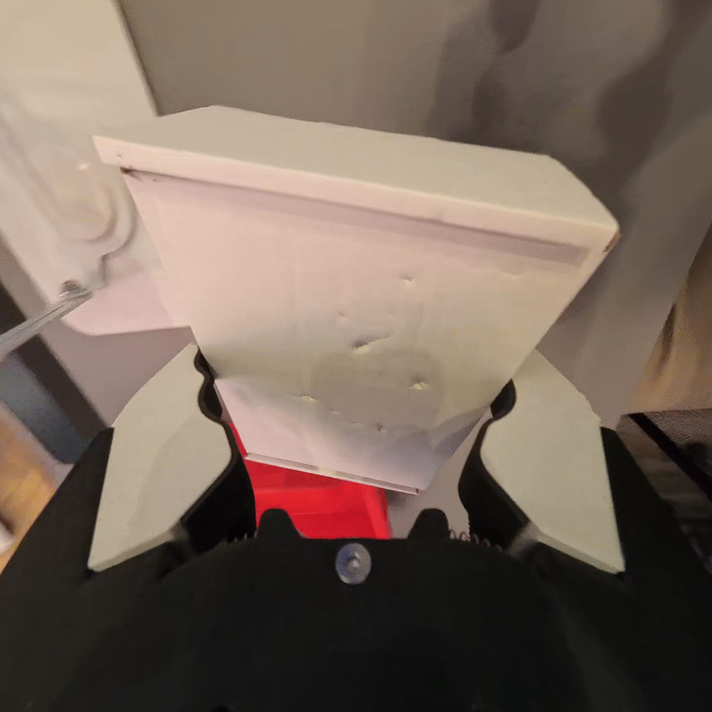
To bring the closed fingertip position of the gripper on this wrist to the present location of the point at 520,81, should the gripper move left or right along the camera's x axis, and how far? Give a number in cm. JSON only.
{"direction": "right", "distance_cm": 9.8}

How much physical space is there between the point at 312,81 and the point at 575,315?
10.18 inches

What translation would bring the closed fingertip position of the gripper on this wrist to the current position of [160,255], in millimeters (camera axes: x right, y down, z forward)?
(-51, -16, -65)

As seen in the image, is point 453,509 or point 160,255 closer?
point 160,255

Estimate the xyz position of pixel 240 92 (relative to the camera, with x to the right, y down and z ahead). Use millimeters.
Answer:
(-74, -168, 191)

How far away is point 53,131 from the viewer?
0.664 ft

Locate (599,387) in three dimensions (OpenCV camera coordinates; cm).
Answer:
(23.1, 3.0, 28.3)

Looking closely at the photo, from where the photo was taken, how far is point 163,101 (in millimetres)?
196

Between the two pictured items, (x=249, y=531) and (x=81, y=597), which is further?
(x=249, y=531)

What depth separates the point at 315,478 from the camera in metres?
0.334

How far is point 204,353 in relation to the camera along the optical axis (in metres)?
0.106

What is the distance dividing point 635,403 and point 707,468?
1.527 m

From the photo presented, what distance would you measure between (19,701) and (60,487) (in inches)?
1.42

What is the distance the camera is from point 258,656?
0.131 ft

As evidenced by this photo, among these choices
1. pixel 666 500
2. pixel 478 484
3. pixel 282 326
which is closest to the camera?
pixel 478 484

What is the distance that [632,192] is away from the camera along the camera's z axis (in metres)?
0.201

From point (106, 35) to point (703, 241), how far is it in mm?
434

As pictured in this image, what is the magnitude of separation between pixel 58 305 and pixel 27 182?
89 mm

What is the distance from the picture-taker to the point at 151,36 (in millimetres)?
180

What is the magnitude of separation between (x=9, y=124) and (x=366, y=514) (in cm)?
49.8

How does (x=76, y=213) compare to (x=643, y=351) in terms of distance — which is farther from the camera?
(x=643, y=351)

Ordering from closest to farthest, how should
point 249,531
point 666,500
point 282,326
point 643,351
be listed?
point 282,326, point 249,531, point 643,351, point 666,500

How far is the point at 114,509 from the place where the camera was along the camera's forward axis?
0.198 feet

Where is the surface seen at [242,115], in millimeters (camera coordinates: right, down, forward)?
(-33, -69, 86)

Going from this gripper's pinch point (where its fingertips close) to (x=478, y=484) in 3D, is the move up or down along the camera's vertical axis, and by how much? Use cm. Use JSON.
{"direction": "down", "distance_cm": 3.9}

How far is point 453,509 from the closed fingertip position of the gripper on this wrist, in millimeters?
363

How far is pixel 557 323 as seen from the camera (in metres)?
0.254
